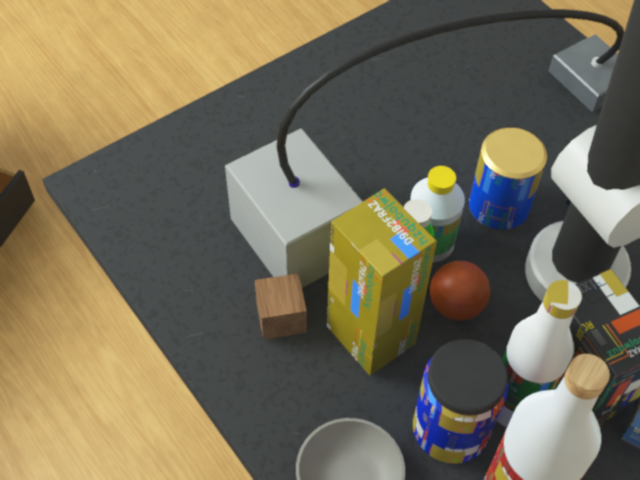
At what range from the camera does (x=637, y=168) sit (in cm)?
89.6

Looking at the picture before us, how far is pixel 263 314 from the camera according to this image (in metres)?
1.032

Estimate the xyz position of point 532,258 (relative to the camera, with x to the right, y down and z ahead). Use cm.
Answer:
(24.3, 2.1, 109.5)

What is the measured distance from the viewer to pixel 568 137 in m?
1.240

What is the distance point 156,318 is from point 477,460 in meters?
0.386

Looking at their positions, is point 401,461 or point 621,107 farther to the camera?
point 401,461

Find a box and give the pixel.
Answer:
(377, 279)

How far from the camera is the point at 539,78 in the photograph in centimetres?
129.8

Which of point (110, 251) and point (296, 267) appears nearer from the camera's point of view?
point (296, 267)

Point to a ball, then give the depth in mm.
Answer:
(459, 290), 1037 mm

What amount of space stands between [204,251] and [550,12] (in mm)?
476

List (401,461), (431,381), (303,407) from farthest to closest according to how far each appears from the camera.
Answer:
(303,407) → (401,461) → (431,381)

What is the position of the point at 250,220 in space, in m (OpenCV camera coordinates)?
(-0.079, -0.022, 1.087)

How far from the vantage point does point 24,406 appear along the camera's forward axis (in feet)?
6.039

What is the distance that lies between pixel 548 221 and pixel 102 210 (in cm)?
54.4

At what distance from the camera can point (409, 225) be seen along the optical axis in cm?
90.6

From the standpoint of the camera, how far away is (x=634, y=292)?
111.1 cm

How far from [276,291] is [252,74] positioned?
376 mm

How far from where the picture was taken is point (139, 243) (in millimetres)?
1140
